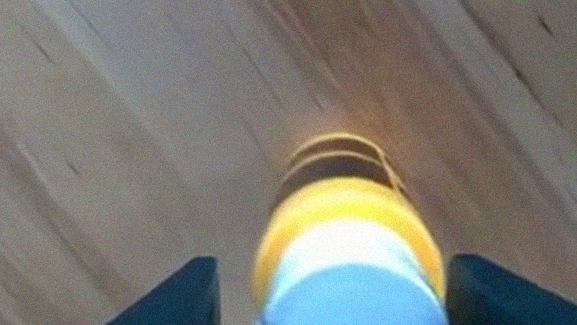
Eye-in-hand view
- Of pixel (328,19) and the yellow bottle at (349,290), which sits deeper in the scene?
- pixel (328,19)
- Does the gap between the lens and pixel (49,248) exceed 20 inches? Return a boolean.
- false
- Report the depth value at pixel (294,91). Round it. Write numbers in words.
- seven inches
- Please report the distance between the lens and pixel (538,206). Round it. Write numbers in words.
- seven inches
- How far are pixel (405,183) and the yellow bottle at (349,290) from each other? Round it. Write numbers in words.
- four inches
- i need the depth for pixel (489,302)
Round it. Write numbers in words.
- three inches
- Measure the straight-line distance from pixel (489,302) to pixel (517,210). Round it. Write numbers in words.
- four inches
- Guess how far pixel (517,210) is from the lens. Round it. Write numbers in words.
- seven inches
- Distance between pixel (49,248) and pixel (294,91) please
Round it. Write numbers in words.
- three inches
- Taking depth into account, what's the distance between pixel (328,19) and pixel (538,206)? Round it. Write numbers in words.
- three inches
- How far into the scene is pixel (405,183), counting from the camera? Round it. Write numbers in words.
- seven inches
